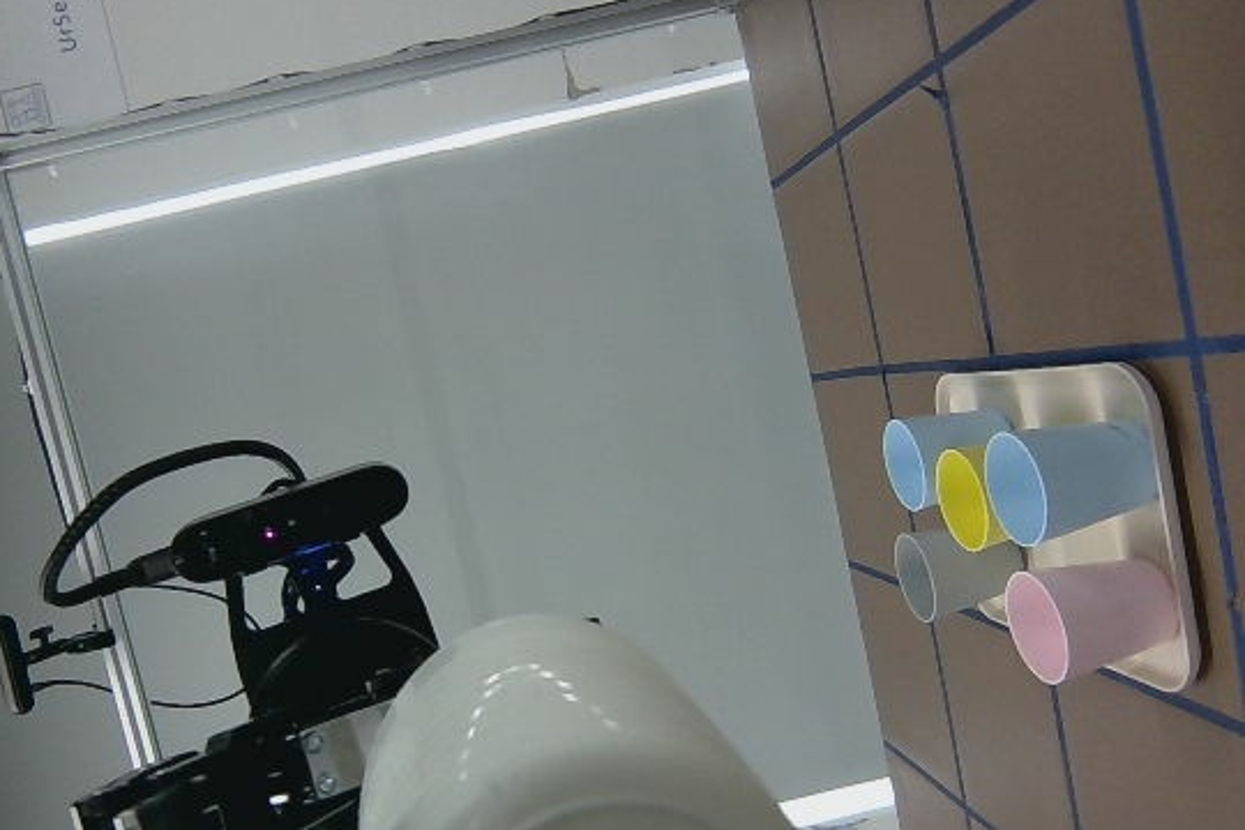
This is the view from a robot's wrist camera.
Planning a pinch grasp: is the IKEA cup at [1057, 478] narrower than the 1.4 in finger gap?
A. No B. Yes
A.
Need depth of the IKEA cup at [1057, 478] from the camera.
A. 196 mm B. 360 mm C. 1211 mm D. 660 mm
D.
